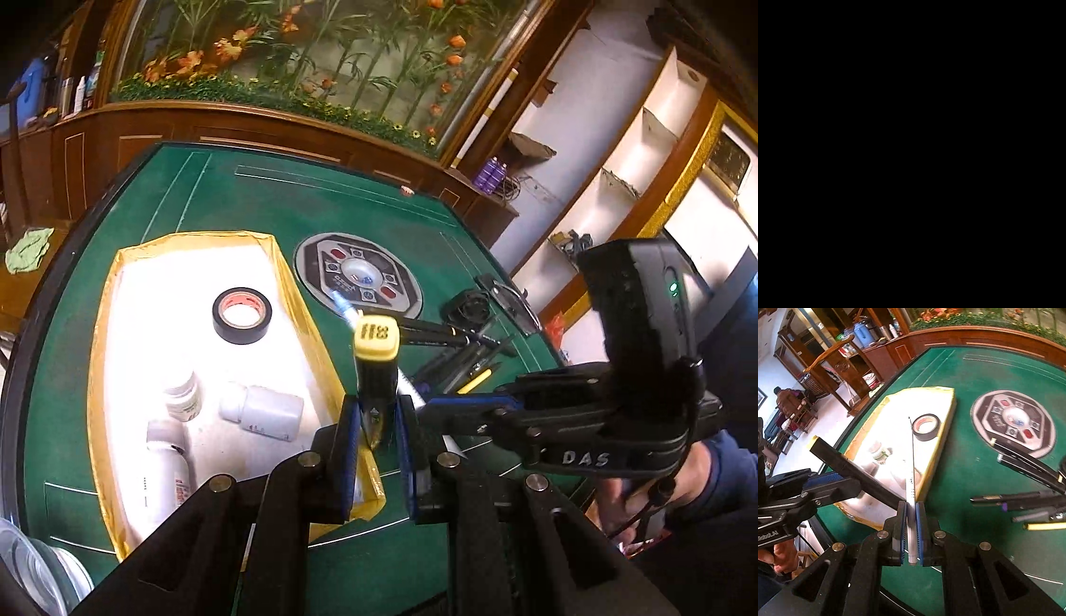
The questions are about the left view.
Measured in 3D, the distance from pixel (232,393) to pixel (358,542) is 15.2 cm.
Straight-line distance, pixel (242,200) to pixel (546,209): 172.9 cm.
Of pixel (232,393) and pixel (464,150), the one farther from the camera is pixel (464,150).
